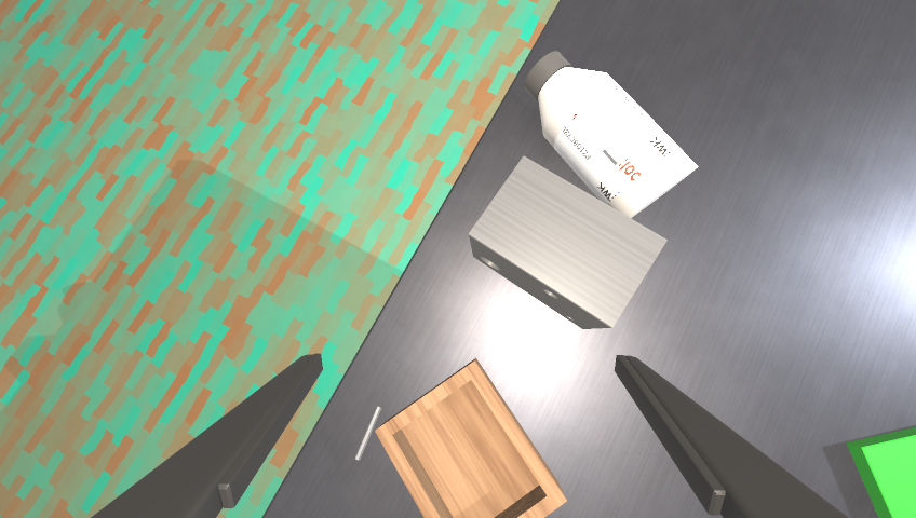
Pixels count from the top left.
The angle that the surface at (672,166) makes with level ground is 6°.
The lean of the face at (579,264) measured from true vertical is 90°.
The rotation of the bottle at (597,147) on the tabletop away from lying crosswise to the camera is 54°.
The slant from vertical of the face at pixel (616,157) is 56°.
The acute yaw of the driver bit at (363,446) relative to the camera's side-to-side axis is 68°.
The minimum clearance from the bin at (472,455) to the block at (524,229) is 55 millimeters.
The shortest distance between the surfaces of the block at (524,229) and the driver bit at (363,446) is 116 millimeters.
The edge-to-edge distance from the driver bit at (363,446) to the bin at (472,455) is 6 millimeters.
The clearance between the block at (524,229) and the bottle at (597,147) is 11 millimeters.
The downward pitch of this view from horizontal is 78°.
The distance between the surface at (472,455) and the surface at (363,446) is 70 millimeters.
